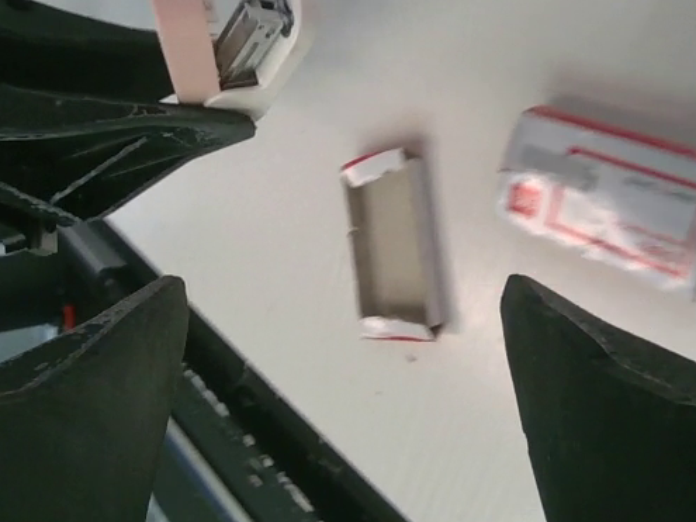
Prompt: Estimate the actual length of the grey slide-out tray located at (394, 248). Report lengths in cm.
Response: Estimated 7.7 centimeters.

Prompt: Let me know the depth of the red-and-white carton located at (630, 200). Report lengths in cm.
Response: Close to 17.3 centimeters.

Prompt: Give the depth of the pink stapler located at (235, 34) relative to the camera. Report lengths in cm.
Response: It's about 19.8 centimeters away.

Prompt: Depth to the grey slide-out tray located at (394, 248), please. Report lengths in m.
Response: I'd estimate 0.256 meters.

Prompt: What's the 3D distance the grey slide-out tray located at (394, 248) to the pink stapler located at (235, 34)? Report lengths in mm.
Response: Approximately 109 millimeters.

